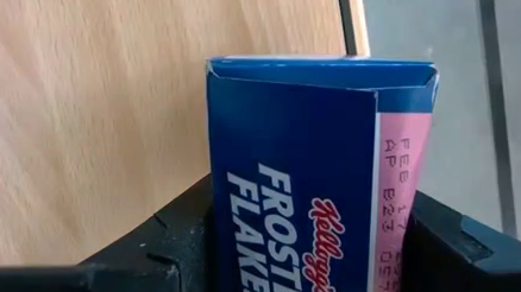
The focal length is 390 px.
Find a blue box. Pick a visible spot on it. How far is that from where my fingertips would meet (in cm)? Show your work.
Where the fingertips would meet: at (309, 192), depth ~ 10.9 cm
Blue box: at (311, 197), depth ~ 7.1 cm
Forward = object depth - fingertip depth = 7.1 - 10.9 = -3.8 cm
Right of the fingertips ~ -0.3 cm
Down from the fingertips ~ -0.5 cm
Straight-line distance = sqrt(forward**2 + right**2 + down**2) = sqrt((-3.8)**2 + (-0.3)**2 + (-0.5)**2) = 3.8 cm
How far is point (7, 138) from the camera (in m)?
0.17
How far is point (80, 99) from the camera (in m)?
0.18
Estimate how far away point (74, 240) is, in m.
0.18
